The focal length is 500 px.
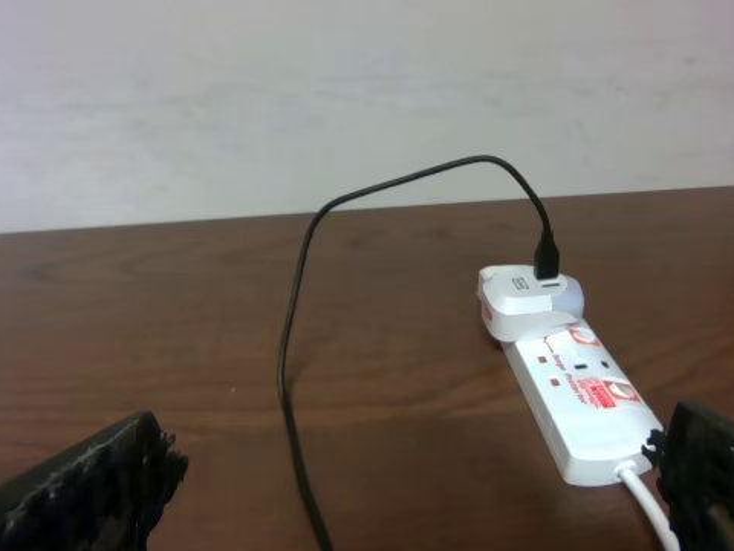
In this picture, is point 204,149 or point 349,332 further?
point 204,149

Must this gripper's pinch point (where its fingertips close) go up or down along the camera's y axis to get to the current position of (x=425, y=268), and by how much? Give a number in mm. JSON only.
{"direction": "up", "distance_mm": 41}

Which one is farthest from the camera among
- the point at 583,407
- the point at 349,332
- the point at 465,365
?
the point at 349,332

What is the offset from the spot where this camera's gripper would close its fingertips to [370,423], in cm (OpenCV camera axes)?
(-0.4, 6.0, 22.5)

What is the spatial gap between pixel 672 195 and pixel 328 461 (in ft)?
1.806

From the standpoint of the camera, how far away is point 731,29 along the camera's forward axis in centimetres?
52.1

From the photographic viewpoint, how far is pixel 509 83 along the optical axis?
1.817 feet

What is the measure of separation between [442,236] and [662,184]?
32.2 cm

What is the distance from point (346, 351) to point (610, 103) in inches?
17.33

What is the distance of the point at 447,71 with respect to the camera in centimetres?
54.8

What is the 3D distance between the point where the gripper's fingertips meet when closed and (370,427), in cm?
23.0

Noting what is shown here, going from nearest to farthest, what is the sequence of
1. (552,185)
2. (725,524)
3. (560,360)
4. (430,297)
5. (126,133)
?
(725,524) < (560,360) < (430,297) < (126,133) < (552,185)

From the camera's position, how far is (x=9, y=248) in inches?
22.93

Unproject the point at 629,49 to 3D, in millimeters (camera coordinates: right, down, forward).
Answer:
(296, -255, 534)

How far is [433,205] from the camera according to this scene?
0.608 metres

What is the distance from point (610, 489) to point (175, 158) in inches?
20.95

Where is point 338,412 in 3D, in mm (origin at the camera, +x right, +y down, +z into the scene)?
(-18, 90, 331)

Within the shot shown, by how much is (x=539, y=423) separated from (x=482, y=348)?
0.081 metres

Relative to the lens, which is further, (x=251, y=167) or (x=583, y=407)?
(x=251, y=167)

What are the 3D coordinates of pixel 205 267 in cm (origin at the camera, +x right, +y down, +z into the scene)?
(-16.2, -0.9, 51.6)

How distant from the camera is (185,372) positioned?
0.378 meters

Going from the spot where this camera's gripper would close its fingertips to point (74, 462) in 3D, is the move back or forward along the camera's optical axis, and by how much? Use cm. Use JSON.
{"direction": "back", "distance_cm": 2.1}

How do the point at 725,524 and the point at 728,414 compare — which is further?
the point at 728,414

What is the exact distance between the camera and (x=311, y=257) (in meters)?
0.516

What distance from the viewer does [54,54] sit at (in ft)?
1.703

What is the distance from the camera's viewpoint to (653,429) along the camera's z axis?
26.8 cm

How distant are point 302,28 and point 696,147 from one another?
497 millimetres
